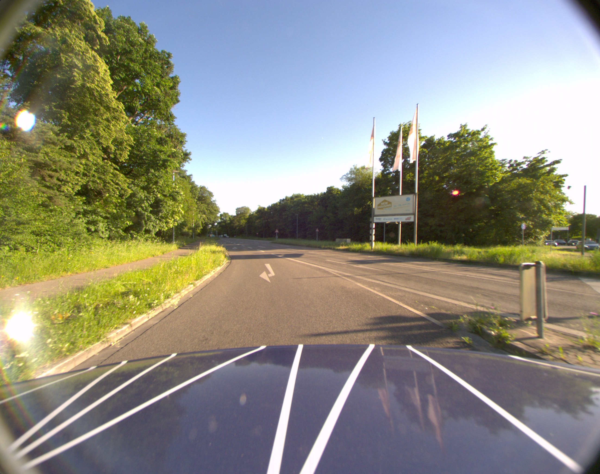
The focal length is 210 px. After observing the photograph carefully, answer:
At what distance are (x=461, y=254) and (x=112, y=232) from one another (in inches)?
875

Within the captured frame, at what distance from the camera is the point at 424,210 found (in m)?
30.9

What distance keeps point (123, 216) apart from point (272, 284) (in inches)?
540

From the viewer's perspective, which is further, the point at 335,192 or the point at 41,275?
the point at 335,192

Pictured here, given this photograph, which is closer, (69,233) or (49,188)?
(69,233)

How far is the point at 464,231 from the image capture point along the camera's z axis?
28.7m

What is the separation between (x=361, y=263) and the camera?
483 inches

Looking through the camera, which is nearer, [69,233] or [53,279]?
[53,279]

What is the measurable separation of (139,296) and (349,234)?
142ft

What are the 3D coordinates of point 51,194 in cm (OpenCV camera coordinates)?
(-1257, -223, 1060)

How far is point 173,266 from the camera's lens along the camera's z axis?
8.46m

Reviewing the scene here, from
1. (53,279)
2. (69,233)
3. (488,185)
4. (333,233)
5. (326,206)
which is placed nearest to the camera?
(53,279)

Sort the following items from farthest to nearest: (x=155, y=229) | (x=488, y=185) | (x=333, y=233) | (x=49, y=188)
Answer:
1. (x=333, y=233)
2. (x=488, y=185)
3. (x=155, y=229)
4. (x=49, y=188)

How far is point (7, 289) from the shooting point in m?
5.81

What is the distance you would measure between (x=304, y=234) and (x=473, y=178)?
45348mm

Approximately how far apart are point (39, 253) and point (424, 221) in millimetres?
36257

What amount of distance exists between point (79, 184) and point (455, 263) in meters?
22.0

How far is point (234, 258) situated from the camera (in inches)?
623

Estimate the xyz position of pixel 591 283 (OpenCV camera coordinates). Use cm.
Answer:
(948, 144, 688)

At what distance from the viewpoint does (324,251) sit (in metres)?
20.1

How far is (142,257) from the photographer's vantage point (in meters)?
12.8

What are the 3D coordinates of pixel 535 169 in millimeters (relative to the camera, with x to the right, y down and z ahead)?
(31564, -9388, 28412)

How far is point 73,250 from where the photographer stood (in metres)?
9.90
